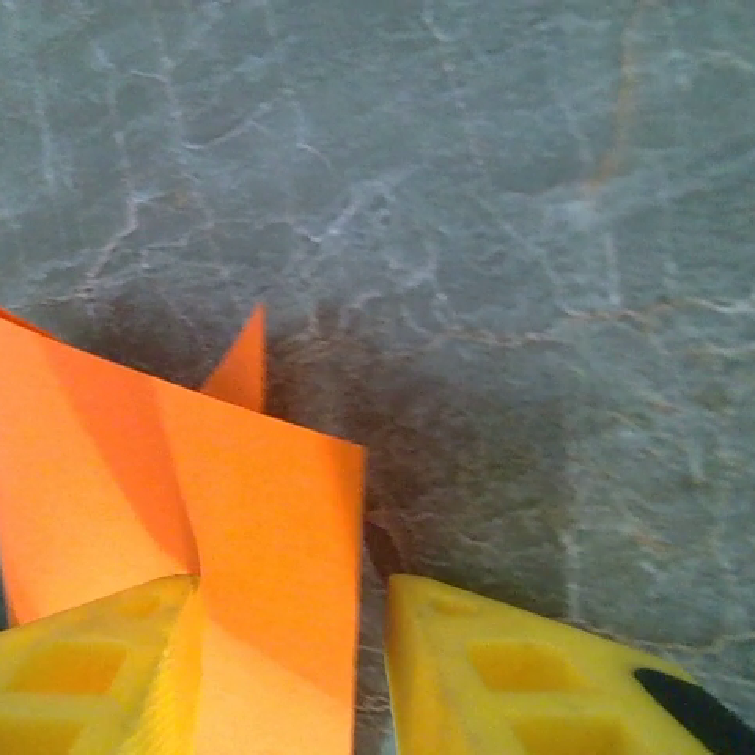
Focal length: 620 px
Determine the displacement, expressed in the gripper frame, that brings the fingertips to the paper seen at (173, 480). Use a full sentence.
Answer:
In gripper coordinates, the offset from the fingertips to the paper seen at (173, 480) is 0.021m to the left, 0.011m up and 0.016m forward.
